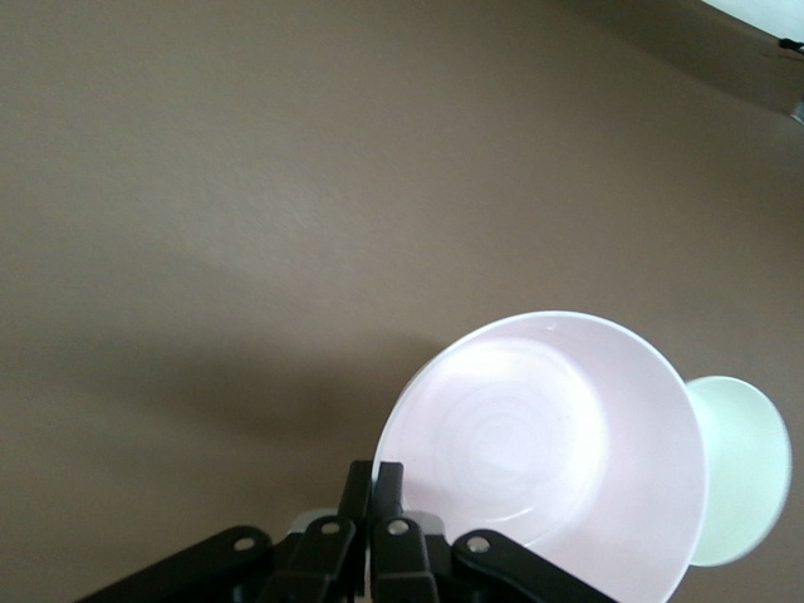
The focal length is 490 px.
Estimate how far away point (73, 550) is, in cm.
25.4
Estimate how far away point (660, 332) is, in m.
0.34
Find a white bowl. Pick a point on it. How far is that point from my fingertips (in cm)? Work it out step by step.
Where the fingertips would meet: at (375, 491), depth ≈ 16.4 cm
White bowl: at (744, 467), depth ≈ 34.0 cm
Forward = object depth - fingertip depth = 34.0 - 16.4 = 17.6 cm
Right of the fingertips ≈ 24.9 cm
Down from the fingertips ≈ 5.1 cm
Total distance = sqrt(forward^2 + right^2 + down^2) = sqrt(17.6^2 + 24.9^2 + 5.1^2) = 30.9 cm
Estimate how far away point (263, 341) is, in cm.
27.5
